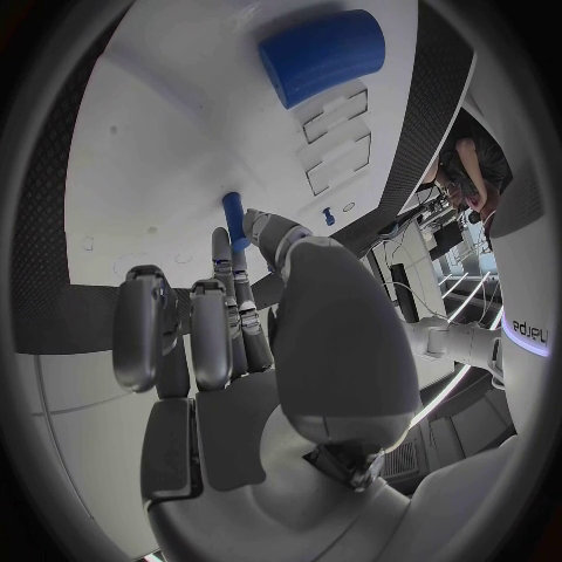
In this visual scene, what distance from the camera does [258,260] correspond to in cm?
30.9

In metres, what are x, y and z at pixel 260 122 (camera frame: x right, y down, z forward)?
(-0.011, -0.083, 0.084)

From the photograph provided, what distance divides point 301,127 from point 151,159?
0.340ft

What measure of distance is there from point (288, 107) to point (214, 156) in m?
0.06

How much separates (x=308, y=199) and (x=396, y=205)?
0.37 meters

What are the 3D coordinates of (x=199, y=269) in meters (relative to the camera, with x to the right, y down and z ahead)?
(-0.125, -0.013, 0.237)

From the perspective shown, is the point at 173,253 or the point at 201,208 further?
the point at 173,253

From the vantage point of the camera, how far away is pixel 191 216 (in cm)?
13.0

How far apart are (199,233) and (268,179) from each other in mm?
88

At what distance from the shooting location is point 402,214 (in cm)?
51.5

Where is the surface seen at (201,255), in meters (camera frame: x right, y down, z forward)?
(-0.105, -0.027, 0.204)

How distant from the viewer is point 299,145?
11.1cm

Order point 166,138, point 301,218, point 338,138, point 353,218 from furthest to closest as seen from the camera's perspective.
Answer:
point 353,218, point 301,218, point 338,138, point 166,138

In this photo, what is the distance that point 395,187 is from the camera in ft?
0.84

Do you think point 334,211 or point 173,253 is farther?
point 334,211

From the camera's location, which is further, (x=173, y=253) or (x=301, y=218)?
(x=301, y=218)

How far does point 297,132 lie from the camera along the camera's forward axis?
0.326 ft

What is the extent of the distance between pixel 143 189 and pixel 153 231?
48 millimetres

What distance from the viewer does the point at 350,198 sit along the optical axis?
22.2 centimetres

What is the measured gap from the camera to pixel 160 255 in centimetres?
16.0

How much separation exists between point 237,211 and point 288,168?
0.187 ft

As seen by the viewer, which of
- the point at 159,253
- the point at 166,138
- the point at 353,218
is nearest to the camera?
the point at 166,138

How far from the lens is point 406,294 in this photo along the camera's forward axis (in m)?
0.56
